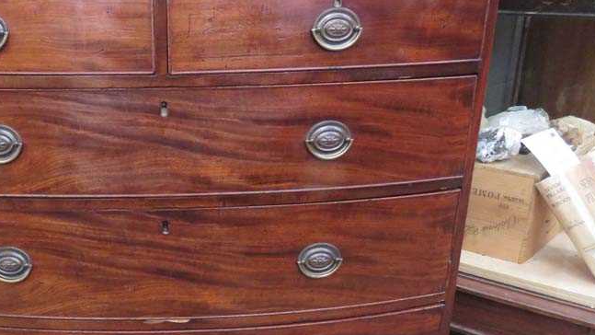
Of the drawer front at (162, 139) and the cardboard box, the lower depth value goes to the drawer front.
